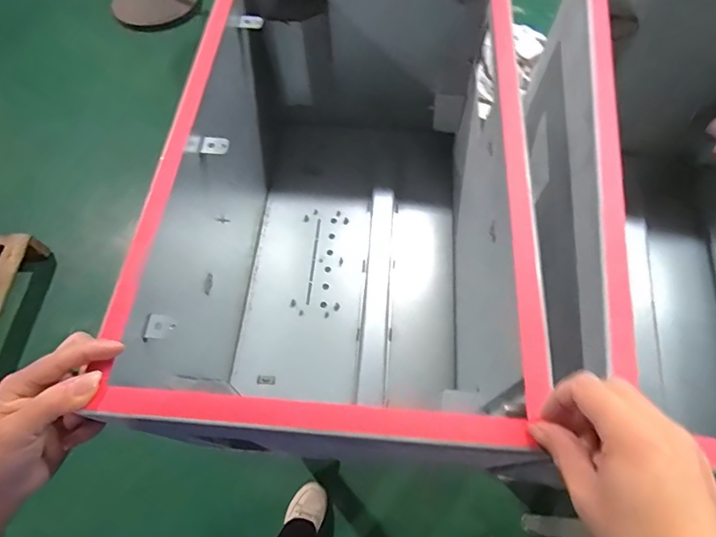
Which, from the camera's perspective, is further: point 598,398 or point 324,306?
point 324,306

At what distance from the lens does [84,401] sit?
29.4cm

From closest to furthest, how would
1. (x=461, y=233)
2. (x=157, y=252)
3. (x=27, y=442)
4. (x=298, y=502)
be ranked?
(x=27, y=442) < (x=157, y=252) < (x=461, y=233) < (x=298, y=502)

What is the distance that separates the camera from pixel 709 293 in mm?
658

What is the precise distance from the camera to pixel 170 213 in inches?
18.35

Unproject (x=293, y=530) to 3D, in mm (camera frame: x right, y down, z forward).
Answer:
(-156, 628, 1137)

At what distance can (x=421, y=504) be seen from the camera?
109.9 cm

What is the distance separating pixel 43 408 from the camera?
284mm

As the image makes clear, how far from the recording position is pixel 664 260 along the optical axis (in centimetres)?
70.1

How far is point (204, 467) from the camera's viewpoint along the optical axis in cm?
82.5

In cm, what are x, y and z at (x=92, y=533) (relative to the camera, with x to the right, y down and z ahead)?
(-40.1, 39.6, 71.0)

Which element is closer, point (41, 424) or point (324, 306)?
point (41, 424)

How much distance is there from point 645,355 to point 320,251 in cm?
45.6

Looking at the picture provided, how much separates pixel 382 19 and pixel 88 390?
0.711 m

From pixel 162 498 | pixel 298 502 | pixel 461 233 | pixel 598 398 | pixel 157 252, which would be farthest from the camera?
pixel 298 502

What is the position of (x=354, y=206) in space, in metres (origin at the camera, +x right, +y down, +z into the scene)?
(-0.006, -0.101, 0.725)

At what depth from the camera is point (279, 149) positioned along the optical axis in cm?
73.7

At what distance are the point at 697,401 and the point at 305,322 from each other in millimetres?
540

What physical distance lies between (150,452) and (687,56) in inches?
37.53

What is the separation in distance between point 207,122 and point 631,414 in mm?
458

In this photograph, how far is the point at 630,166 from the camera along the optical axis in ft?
2.172

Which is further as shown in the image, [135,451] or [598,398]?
[135,451]

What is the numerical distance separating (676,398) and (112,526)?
85.5cm
